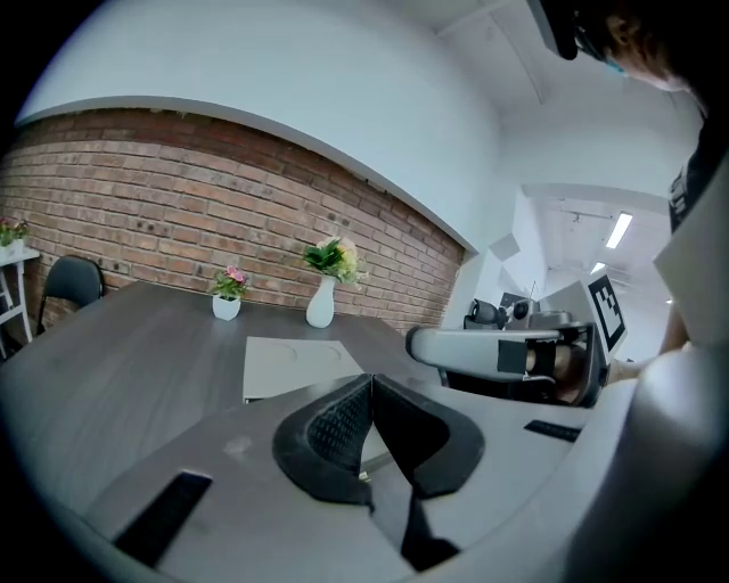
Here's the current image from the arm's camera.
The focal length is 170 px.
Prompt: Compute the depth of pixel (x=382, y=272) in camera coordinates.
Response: 38.0 inches

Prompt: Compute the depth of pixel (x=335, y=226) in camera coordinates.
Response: 29.9 inches

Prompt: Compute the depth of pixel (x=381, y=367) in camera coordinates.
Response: 19.6 inches

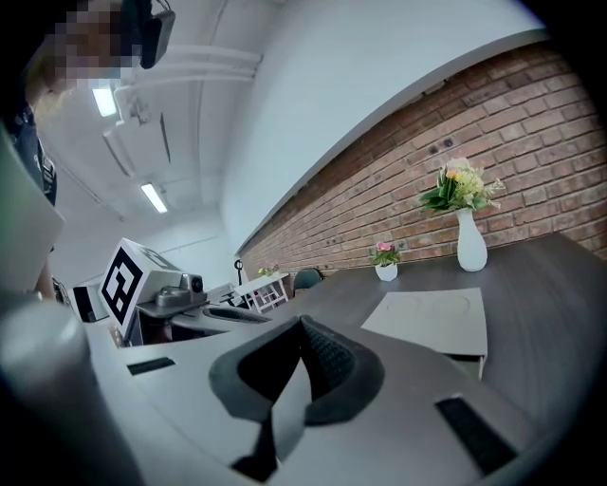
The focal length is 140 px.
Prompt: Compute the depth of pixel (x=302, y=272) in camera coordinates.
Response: 53.5 inches

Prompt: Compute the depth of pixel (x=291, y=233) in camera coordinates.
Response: 55.0 inches

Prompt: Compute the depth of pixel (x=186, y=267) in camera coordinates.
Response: 117.4 inches

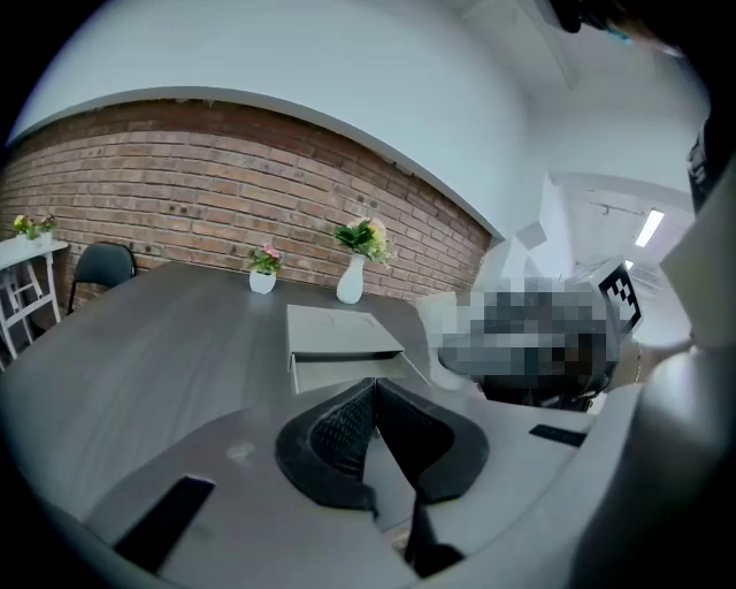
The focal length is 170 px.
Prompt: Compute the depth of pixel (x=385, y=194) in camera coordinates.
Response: 31.2 inches

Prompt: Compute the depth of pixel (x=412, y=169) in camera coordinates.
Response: 28.9 inches

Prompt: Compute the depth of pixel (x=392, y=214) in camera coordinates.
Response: 33.3 inches

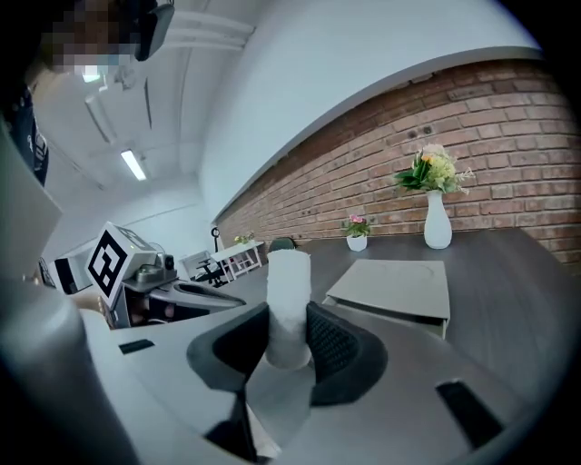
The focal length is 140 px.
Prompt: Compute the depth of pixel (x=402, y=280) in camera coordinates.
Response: 9.6 inches

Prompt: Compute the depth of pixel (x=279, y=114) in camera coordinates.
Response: 29.1 inches

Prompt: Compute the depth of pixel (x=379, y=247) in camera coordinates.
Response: 21.5 inches

